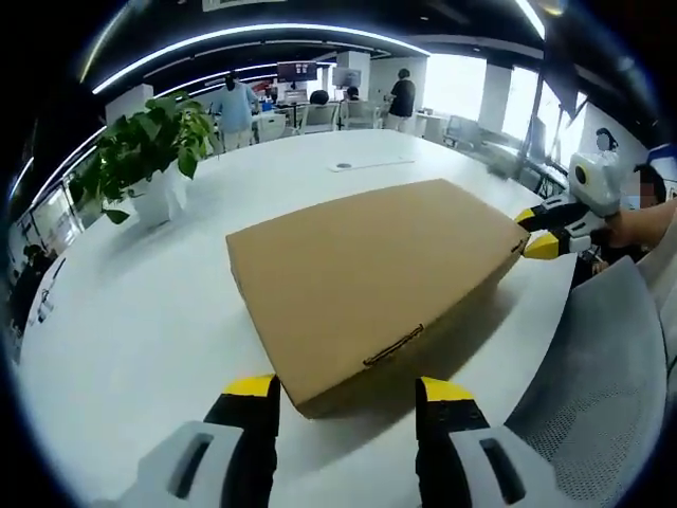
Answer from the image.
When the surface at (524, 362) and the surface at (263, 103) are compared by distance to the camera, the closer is the surface at (524, 362).
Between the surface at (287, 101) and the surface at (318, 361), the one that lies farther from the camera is the surface at (287, 101).
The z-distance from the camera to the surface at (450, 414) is 7.2 cm.
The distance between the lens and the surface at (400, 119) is 285.4 cm.
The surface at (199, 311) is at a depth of 22.6 cm.
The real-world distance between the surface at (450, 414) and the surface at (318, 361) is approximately 6.4 cm.
